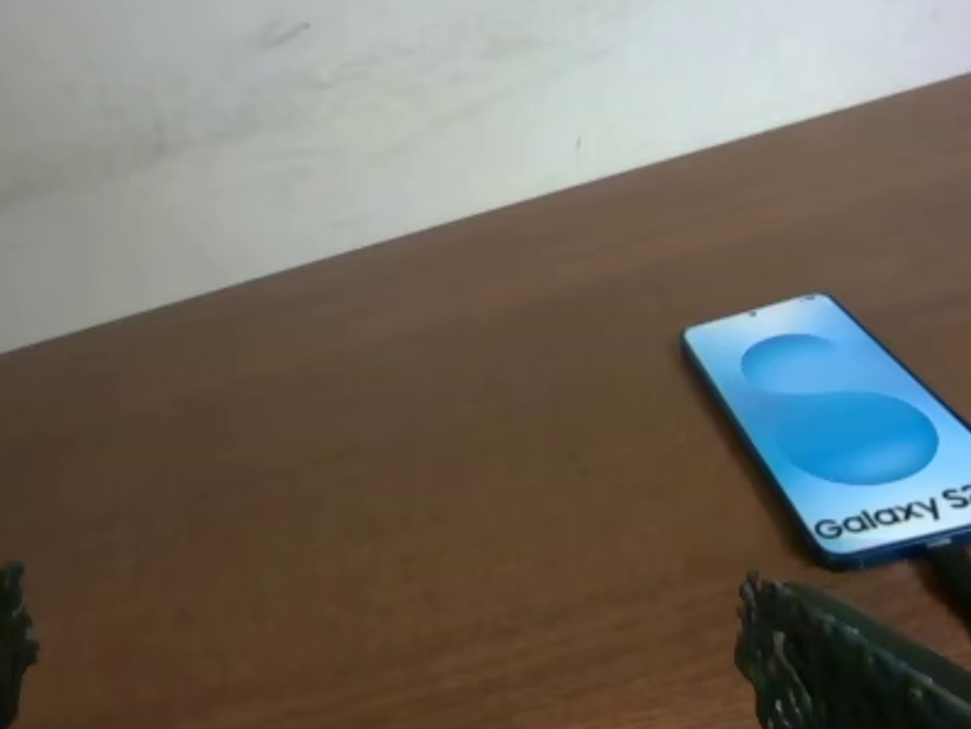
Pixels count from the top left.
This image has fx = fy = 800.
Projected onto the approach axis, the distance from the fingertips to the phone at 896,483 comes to 161 mm.
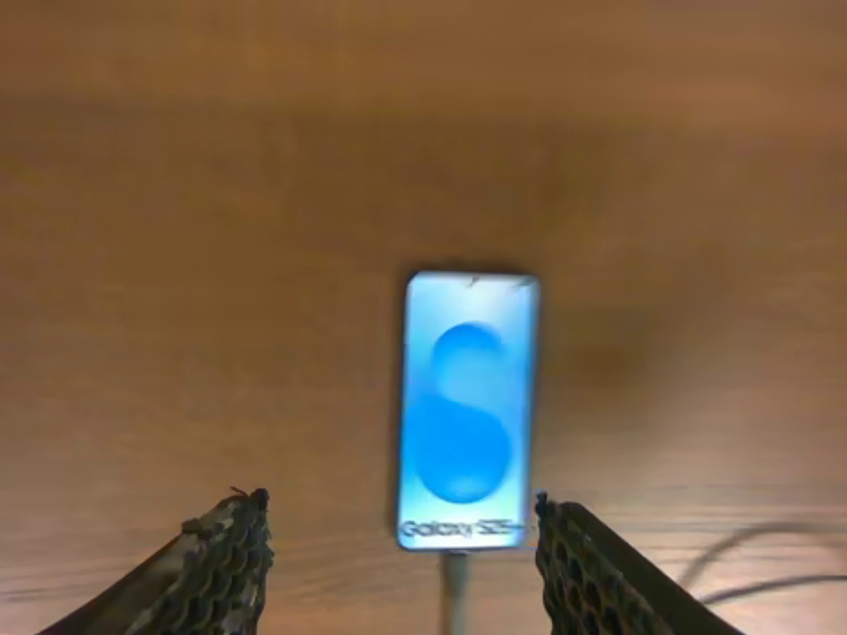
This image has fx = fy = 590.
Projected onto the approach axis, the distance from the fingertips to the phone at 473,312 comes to 224 mm.
